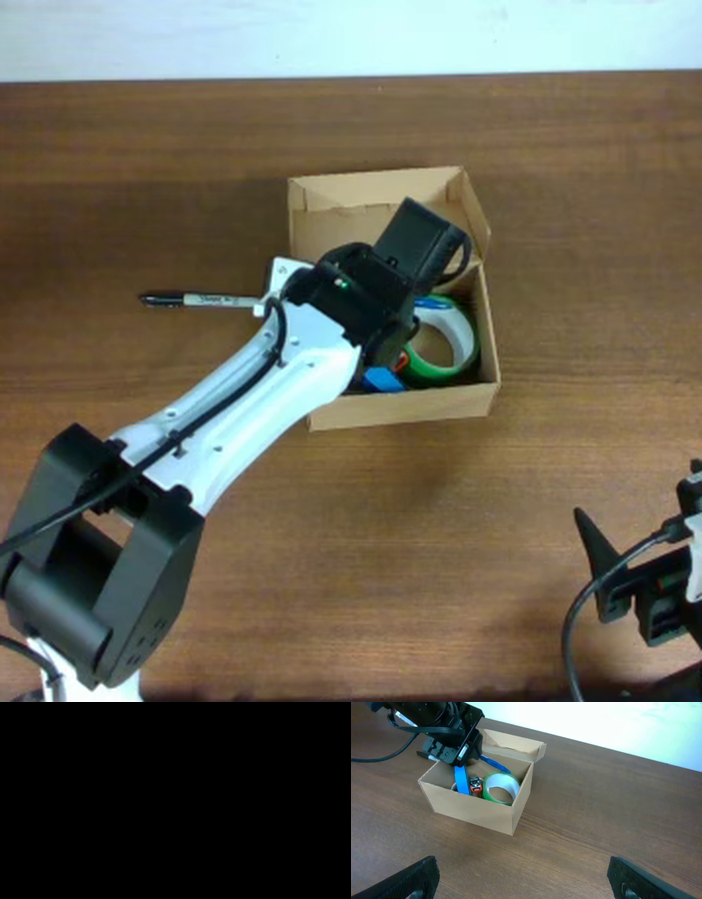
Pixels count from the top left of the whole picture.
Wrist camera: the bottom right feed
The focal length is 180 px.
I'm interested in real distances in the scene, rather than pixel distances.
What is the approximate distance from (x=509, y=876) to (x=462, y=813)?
0.158 m

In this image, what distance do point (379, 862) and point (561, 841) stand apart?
0.357m

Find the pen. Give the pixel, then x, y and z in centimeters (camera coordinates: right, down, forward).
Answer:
(494,763), at (-6.7, -8.2, 40.0)

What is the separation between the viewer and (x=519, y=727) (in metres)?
0.688

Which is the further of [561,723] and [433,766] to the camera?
[561,723]

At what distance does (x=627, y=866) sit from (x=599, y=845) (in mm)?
330

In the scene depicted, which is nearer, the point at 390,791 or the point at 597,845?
the point at 597,845

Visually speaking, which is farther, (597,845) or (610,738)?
(610,738)

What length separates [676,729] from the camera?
522 millimetres

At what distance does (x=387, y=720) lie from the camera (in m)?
0.659

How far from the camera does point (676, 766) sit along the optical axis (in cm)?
58.6

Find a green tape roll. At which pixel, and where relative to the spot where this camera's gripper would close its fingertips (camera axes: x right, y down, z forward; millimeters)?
[500, 788], offset (-61, -64, 353)

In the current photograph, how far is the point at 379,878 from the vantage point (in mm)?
313

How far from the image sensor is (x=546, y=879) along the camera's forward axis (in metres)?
0.331

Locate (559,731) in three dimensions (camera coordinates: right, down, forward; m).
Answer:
(0.128, -0.254, 0.655)

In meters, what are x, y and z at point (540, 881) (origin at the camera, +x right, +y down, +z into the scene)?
(0.029, 0.150, 0.327)

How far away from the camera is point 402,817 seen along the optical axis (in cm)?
39.6

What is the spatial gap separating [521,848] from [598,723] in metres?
0.489

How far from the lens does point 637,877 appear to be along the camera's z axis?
7.3 cm
